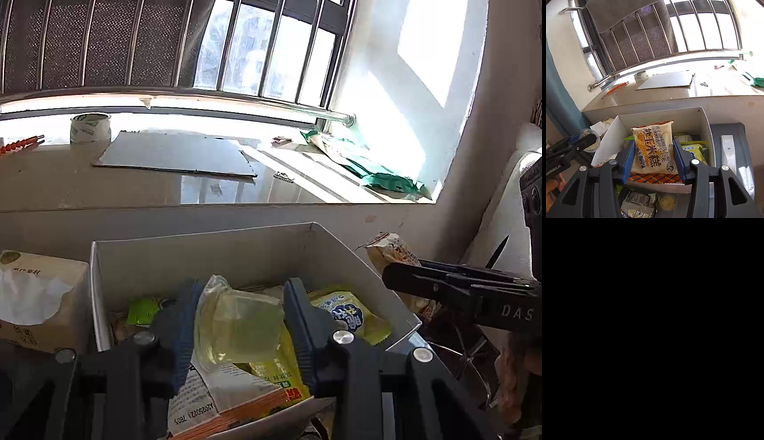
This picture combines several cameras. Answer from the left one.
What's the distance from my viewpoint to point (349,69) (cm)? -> 88.1 cm.
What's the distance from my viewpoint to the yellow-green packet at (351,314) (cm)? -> 28.1 cm.
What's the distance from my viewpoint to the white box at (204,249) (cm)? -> 30.5 cm.
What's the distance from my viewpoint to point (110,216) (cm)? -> 29.6 cm.
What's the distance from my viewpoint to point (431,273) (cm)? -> 15.3 cm.
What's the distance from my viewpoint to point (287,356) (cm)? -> 26.9 cm.
